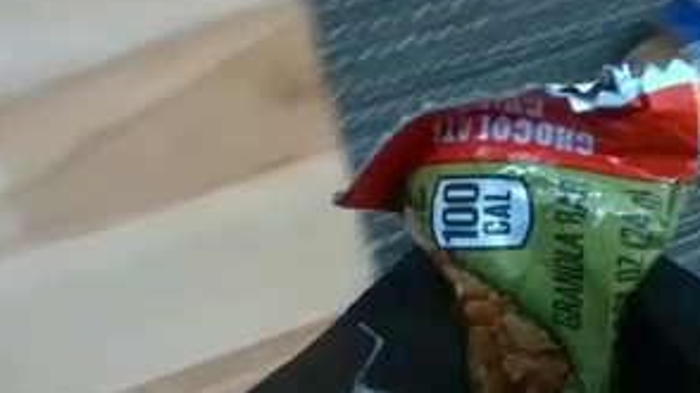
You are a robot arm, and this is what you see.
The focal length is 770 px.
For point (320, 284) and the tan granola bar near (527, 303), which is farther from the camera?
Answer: point (320, 284)
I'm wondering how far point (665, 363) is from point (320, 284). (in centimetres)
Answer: Estimated: 14.1 cm.
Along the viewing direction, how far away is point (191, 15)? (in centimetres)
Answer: Roughly 17.3 cm.
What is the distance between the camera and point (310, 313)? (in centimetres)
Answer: I'd say 20.5 cm.
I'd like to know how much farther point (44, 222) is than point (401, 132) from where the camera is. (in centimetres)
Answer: Point (44, 222) is farther by 9.9 cm.
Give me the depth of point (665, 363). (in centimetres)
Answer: I'd estimate 6.7 cm.
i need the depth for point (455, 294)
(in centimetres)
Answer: Roughly 8.1 cm.
